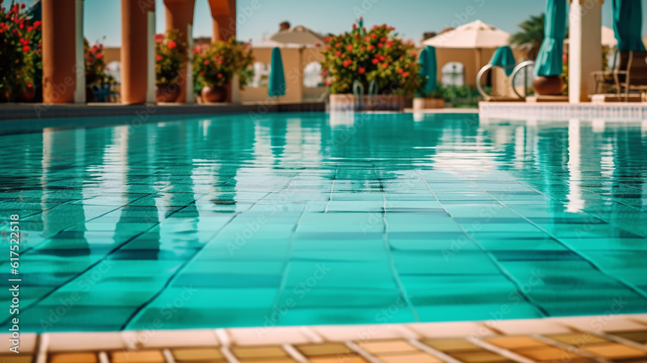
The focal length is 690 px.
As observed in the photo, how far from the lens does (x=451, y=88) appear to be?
27.0 m

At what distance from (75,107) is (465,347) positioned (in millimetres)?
11136

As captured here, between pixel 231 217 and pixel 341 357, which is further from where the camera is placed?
pixel 231 217

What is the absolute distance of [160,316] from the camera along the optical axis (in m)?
1.54

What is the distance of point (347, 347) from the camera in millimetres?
1304

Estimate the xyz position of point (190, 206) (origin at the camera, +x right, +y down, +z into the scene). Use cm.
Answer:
(-59, 11, 309)

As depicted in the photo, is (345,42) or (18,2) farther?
(345,42)

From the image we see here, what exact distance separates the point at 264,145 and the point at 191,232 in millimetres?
4501

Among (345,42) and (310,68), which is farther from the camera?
(310,68)

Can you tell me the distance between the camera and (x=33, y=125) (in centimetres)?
1007

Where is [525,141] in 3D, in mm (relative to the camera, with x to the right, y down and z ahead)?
(2094, -417, 7199)

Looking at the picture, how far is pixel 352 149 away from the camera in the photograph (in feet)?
21.2

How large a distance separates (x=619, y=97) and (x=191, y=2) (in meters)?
10.4

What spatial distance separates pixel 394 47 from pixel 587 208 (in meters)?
15.9

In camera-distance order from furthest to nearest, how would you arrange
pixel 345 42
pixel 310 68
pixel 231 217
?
pixel 310 68, pixel 345 42, pixel 231 217

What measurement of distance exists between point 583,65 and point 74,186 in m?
11.8

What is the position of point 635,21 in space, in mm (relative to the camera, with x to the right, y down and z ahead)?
(5634, -2890, 12531)

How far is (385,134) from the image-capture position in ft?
29.2

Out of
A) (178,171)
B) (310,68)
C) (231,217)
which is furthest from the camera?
(310,68)

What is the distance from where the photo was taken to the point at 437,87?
2628 cm

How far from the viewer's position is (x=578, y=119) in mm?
12555

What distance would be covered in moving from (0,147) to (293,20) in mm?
21303

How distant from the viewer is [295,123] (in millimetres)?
12891
